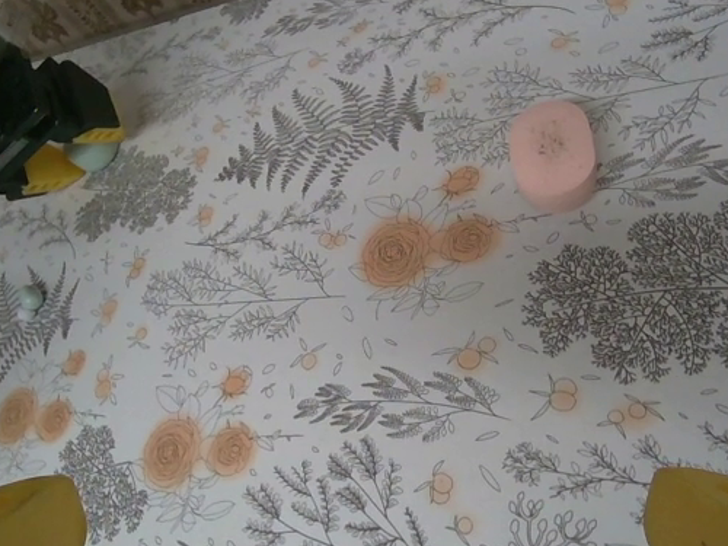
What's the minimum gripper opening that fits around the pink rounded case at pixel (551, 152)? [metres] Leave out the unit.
0.040
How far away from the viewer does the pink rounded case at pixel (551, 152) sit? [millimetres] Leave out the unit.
280
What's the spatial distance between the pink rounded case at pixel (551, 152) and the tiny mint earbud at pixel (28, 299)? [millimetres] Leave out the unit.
379
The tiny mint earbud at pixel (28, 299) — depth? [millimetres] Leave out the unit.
423
